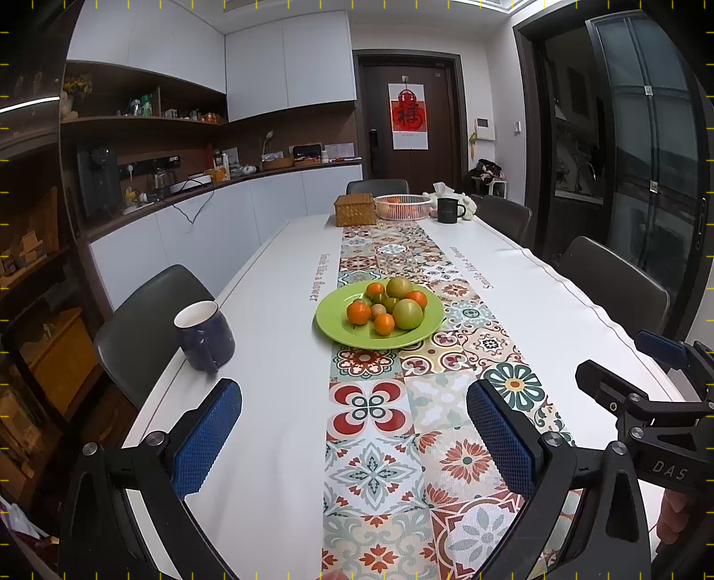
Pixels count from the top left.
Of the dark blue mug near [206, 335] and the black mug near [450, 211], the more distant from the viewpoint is the black mug.
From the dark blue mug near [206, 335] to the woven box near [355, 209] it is 802 millimeters.
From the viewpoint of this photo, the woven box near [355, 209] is 1010 millimeters away.
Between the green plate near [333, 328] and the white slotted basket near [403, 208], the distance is 756 millimeters.
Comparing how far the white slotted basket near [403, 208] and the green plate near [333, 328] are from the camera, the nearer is the green plate.
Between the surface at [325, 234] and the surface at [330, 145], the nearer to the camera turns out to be the surface at [325, 234].
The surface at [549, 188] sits 1535 millimeters from the camera.
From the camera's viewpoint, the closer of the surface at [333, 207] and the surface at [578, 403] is the surface at [578, 403].
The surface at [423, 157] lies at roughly 2225 millimeters from the camera.
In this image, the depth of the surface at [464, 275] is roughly 600 millimeters.
